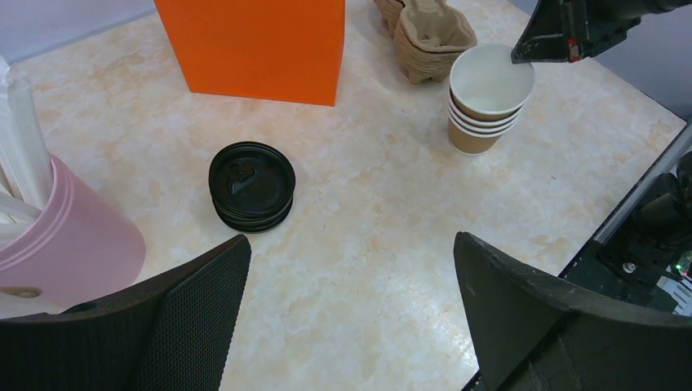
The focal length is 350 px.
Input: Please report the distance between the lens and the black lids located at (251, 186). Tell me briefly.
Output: Looks like 15.5 inches.
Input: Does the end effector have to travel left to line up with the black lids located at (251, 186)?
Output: Yes
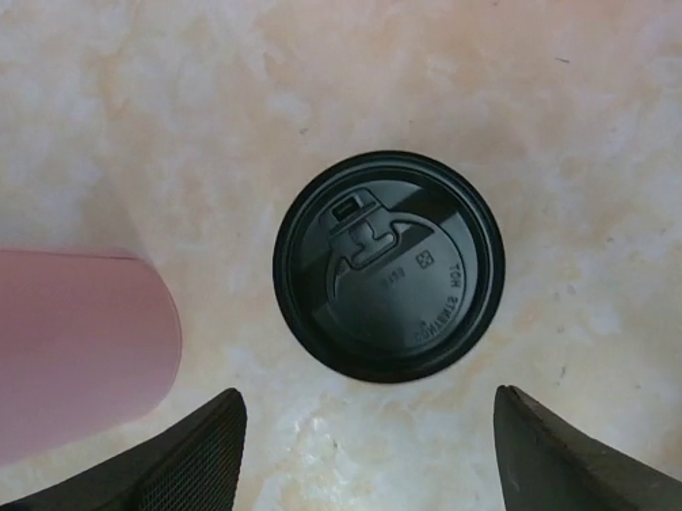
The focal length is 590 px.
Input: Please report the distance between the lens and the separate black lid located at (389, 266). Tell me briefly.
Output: Looks like 9.7 inches.
